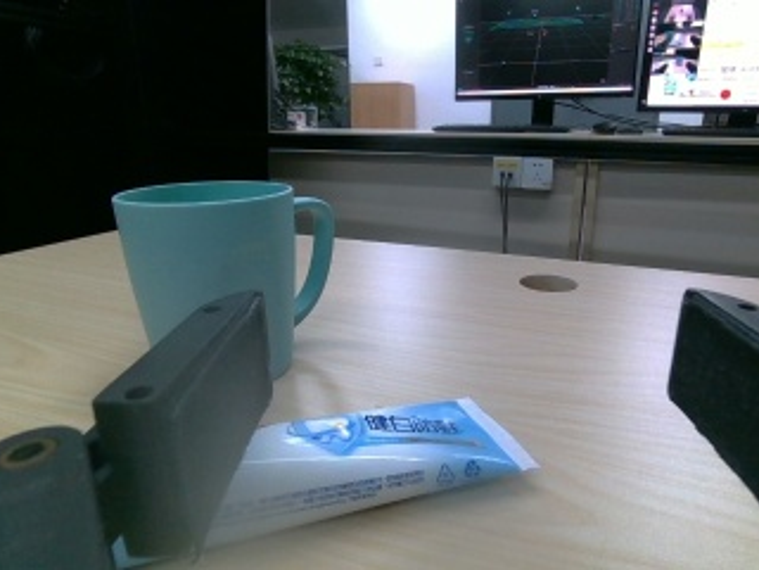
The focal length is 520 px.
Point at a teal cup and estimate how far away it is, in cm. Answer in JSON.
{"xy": [207, 231], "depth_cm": 23.1}
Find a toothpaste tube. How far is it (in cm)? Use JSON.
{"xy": [333, 466], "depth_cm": 17.8}
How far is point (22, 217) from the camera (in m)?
1.206
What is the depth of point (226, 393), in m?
0.080
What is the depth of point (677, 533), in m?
0.179
